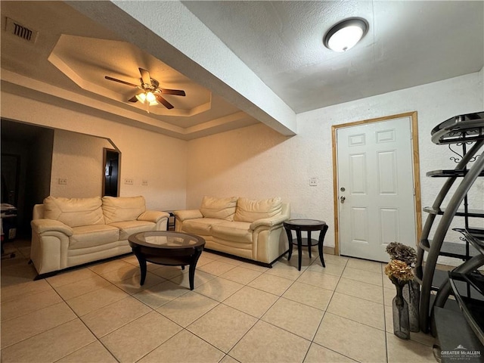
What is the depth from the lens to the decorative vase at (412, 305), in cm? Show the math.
Opposite edges: (411, 280), (411, 332)
True span across the line of sight: about 37.9 cm
Apparent span = 332 - 280 = 52 px
Focal length: about 190 px
Depth = focal length * true span / apparent span = 190 * 37.9 / 52 = 138.5 cm
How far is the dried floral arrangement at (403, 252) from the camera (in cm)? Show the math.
Opposite edges: (385, 247), (416, 258)
True span across the line of sight: about 26.3 cm
Apparent span = sqrt((416 - 385)^2 + (258 - 247)^2) = 33 px
Depth = focal length * true span / apparent span = 190 * 26.3 / 33 = 151.4 cm
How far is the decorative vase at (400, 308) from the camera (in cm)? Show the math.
Opposite edges: (398, 284), (402, 339)
True span across the line of sight: about 38.9 cm
Apparent span = sqrt((402 - 398)^2 + (339 - 284)^2) = 55 px
Depth = focal length * true span / apparent span = 190 * 38.9 / 55 = 134.4 cm
